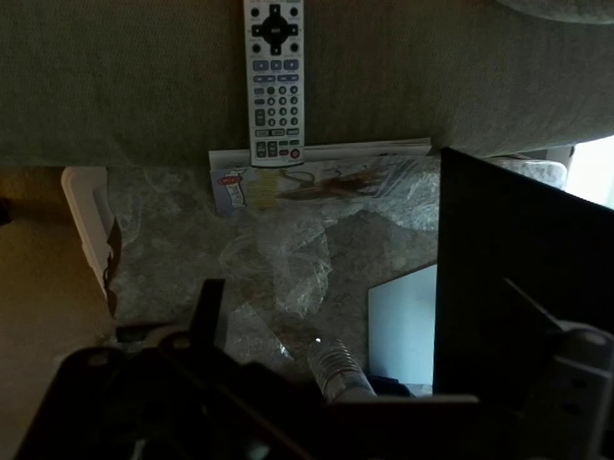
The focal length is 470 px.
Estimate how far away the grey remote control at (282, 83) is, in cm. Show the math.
True size ≈ 4.9 cm
Edges: (247, 83), (303, 83)
Size in pixels = 303 - 247 = 56 px
Depth = focal length · true size / size in pixels = 470 · 4.9 / 56 = 41.1 cm
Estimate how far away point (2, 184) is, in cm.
109.1
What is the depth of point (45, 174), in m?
1.096
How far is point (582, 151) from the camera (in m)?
0.679
